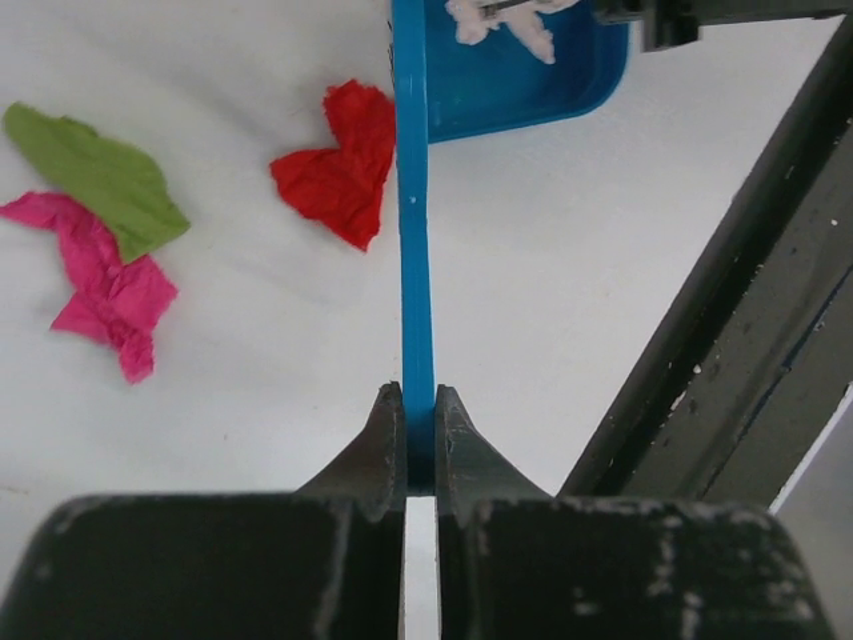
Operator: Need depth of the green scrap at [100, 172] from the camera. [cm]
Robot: About 24.6 centimeters from the camera.
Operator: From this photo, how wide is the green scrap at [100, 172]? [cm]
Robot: I'd put it at 3.5 centimeters.
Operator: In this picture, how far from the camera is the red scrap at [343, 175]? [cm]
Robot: Maybe 27.9 centimeters.
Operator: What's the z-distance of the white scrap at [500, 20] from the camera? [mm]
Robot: Somewhere near 262 millimeters.
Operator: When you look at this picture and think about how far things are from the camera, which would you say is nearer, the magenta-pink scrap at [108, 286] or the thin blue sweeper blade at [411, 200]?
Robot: The thin blue sweeper blade is nearer the lens.
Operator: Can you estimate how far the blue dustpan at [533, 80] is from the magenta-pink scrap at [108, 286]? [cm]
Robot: About 25.3 centimeters, straight-line.
